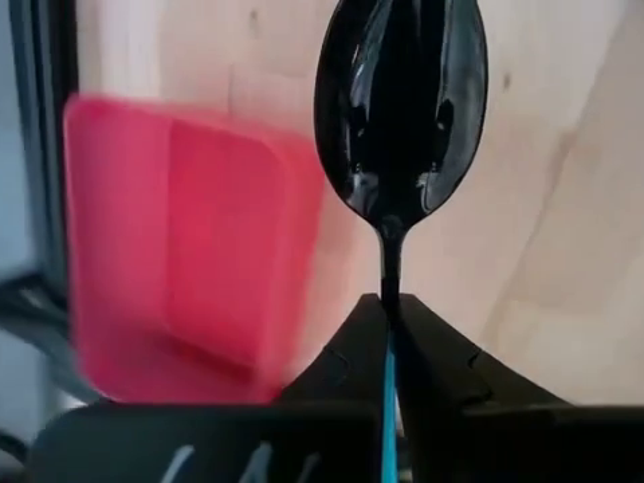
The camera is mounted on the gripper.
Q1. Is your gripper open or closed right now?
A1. Closed, around the spoon's handle.

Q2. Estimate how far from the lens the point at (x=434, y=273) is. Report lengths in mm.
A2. Looking through the camera, the point at (x=434, y=273) is about 246 mm away.

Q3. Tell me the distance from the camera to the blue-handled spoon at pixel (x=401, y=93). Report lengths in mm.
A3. From the lens, the blue-handled spoon at pixel (x=401, y=93) is about 89 mm away.

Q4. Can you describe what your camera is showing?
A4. A dark, shiny spoon is held by black gripper fingers above a light wooden surface, with a blurry pinkish-red container on the left.

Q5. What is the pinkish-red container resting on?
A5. It is on a light wooden surface.

